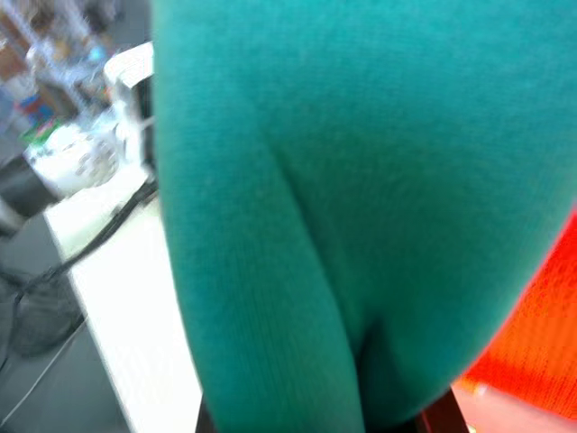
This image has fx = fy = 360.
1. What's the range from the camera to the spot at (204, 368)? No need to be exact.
approximately 5 cm
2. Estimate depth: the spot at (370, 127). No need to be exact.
approximately 5 cm
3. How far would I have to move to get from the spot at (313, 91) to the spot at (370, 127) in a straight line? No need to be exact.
approximately 1 cm
